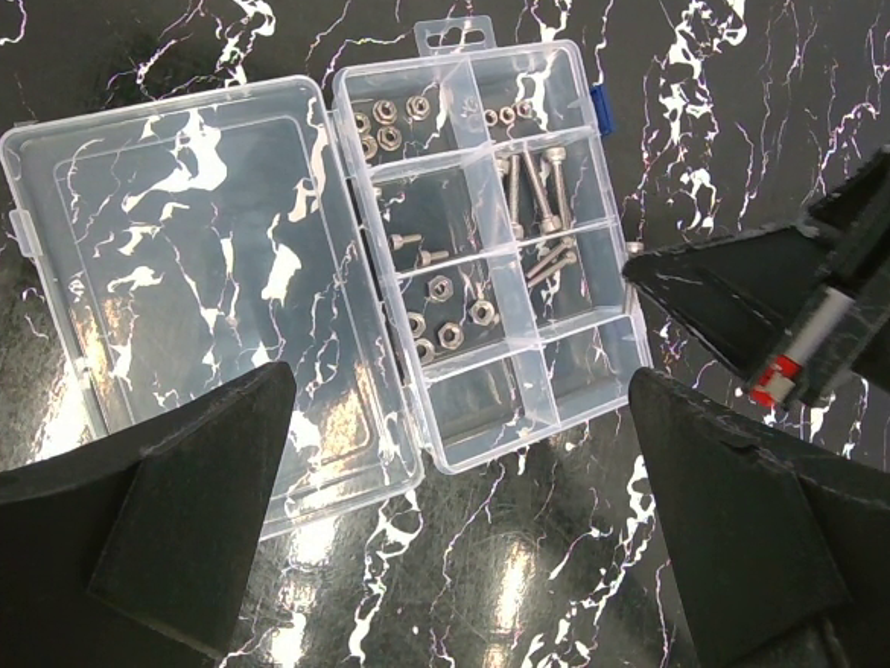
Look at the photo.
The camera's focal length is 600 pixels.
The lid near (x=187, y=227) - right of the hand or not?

no

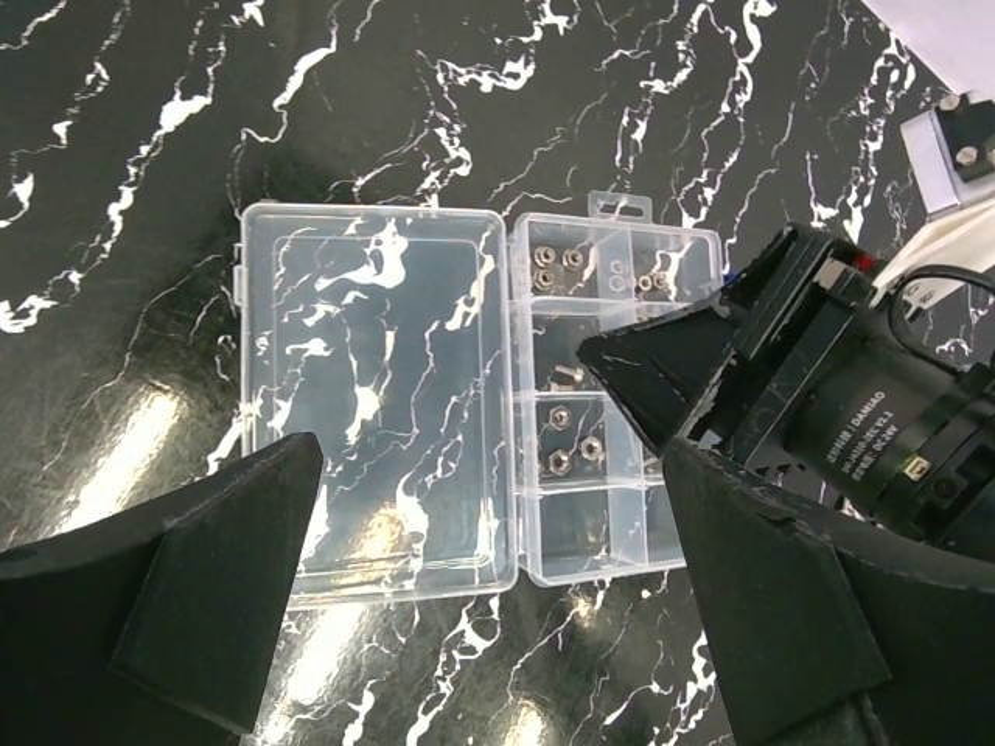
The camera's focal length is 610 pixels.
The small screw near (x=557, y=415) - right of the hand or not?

yes

